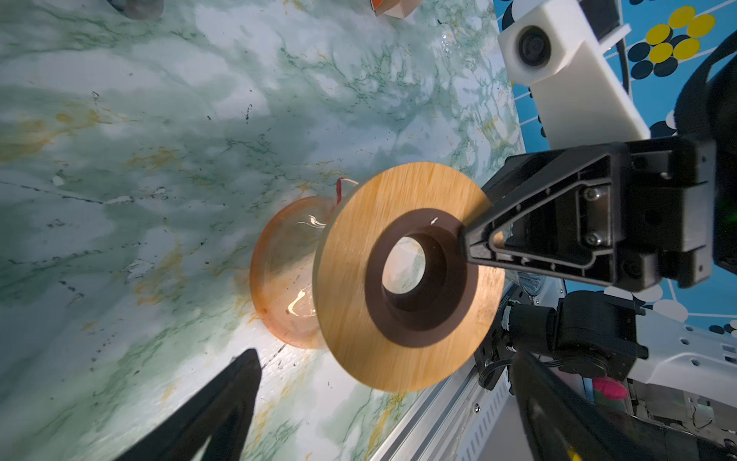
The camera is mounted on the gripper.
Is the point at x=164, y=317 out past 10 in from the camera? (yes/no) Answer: no
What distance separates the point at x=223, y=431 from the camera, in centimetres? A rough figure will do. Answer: Roughly 8 cm from the viewpoint.
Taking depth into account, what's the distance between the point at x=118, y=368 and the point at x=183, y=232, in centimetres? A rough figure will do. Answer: I'd say 7 cm.
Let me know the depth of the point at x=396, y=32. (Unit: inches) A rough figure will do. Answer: The camera is 12 in from the point at x=396, y=32.
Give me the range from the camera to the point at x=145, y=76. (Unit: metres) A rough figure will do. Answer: Roughly 0.15 m from the viewpoint.
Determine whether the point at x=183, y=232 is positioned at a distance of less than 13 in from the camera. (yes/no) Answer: yes
